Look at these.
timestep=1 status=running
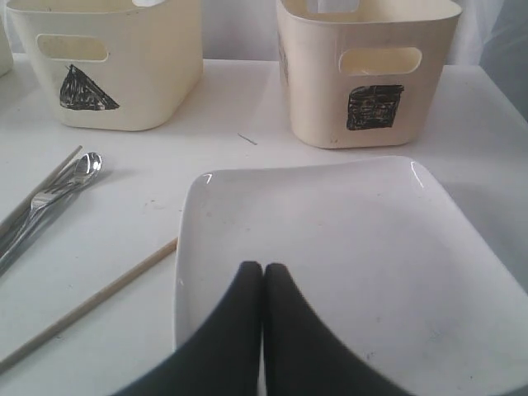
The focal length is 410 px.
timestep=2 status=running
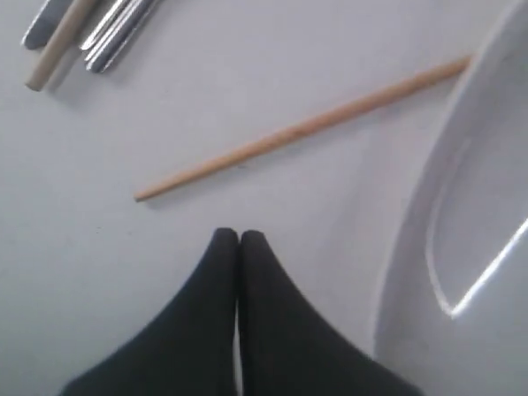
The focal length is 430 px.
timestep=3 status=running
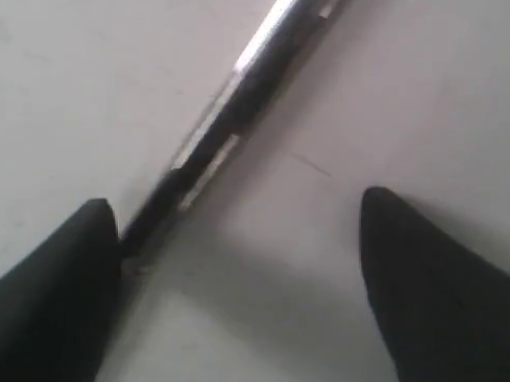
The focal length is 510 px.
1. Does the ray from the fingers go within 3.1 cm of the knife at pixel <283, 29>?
No.
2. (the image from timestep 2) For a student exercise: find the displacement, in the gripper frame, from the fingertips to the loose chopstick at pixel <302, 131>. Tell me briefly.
It's 3.3 cm right, 0.8 cm up and 12.2 cm forward.
